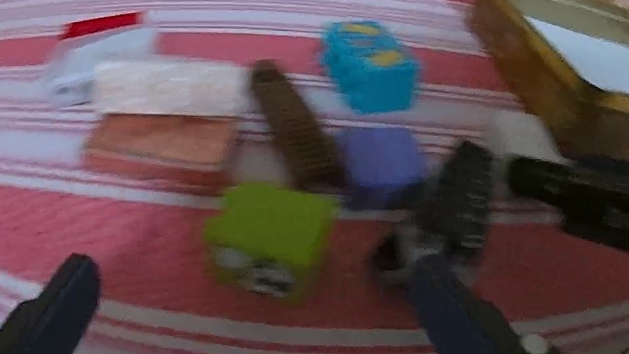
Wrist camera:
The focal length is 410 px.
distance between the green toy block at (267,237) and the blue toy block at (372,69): 125 millimeters
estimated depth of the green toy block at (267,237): 135 millimeters
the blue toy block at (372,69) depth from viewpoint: 217 millimeters
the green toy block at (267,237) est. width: 41 millimeters
